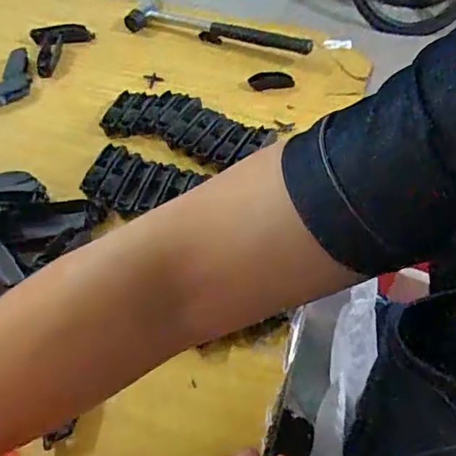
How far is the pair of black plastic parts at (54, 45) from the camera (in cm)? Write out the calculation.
Edge pixels: (38, 50), (94, 39)
Real size ≈ 6.8 cm
Size in the image = √((94 − 38)² + (50 − 39)²) = 57 px
Focal length ≈ 540 px
Depth = focal length × real size ÷ size in the image = 540 × 6.8 ÷ 57 = 64.4 cm
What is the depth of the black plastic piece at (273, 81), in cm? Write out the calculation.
Edge pixels: (247, 83), (292, 78)
Real size ≈ 5.2 cm
Size in the image = √((292 − 247)² + (83 − 78)²) = 45 px
Depth = focal length × real size ÷ size in the image = 540 × 5.2 ÷ 45 = 62.4 cm
